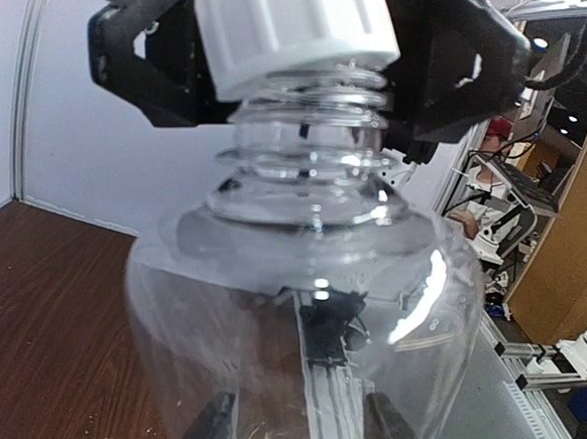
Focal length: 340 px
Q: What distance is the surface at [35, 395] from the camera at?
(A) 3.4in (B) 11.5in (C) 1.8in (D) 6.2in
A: B
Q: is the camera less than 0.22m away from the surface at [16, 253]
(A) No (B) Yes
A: A
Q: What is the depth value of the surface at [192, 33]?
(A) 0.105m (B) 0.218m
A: A
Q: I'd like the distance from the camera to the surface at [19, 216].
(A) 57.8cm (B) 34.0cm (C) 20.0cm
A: A
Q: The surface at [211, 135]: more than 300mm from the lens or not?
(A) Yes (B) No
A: A
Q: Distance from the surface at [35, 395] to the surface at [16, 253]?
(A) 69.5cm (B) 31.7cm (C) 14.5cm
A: B
